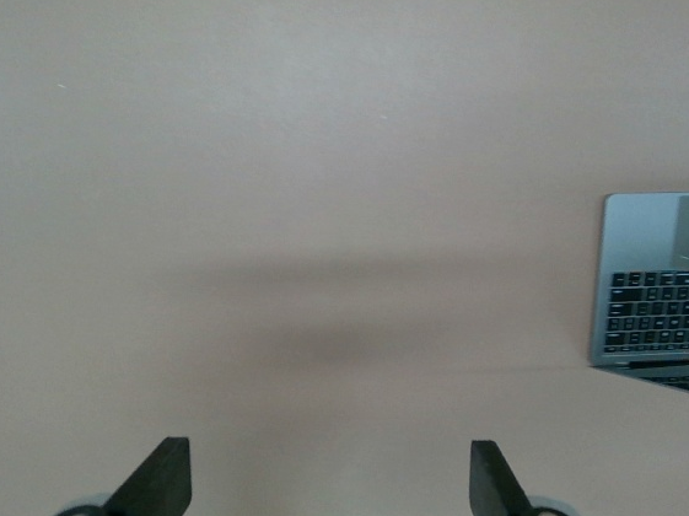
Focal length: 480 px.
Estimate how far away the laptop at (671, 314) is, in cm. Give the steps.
Real span ≈ 23.8 cm
Endpoints: (671, 193), (671, 386)
Apparent span = 386 − 193 = 193 px
Depth = focal length × real span / apparent span = 480 × 23.8 / 193 = 59.2 cm
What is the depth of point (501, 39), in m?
0.490
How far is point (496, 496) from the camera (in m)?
0.119
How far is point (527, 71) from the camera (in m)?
0.499
